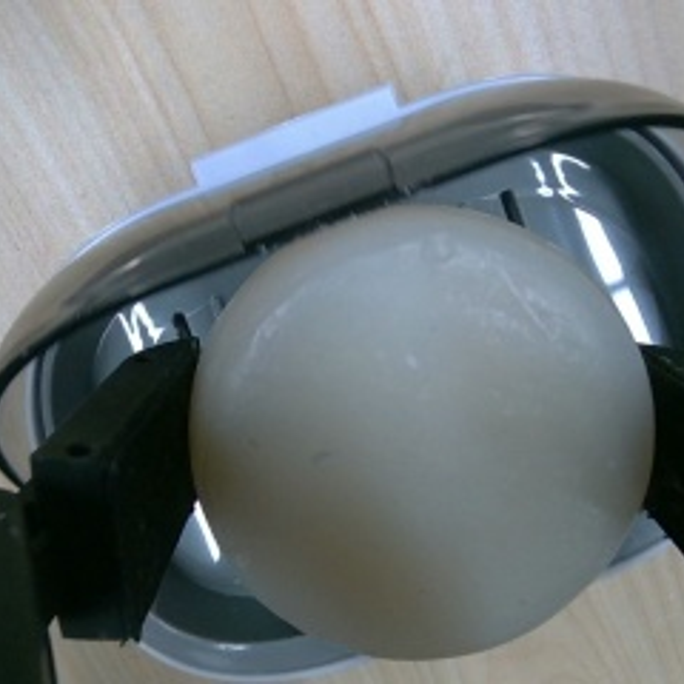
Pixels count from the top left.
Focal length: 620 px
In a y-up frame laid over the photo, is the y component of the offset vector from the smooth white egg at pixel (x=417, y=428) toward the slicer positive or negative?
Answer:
positive
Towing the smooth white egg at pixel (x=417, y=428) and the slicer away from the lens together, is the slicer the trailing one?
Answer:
no
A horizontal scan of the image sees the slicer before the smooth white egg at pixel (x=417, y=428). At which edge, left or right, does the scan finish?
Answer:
left
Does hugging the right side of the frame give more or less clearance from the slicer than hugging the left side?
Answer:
less
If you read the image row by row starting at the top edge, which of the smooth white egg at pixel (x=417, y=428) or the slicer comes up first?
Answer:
the slicer
